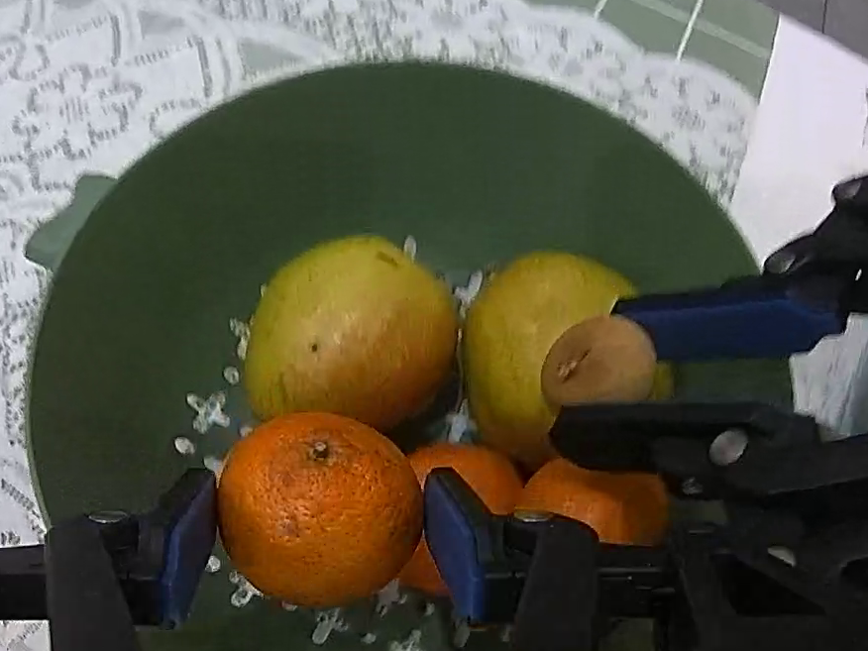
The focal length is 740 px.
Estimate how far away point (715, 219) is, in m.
0.188
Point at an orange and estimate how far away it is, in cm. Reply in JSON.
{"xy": [321, 504], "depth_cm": 13.9}
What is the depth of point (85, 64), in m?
0.360
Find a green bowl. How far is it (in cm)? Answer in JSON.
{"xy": [475, 164], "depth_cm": 24.1}
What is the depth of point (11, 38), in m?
0.381
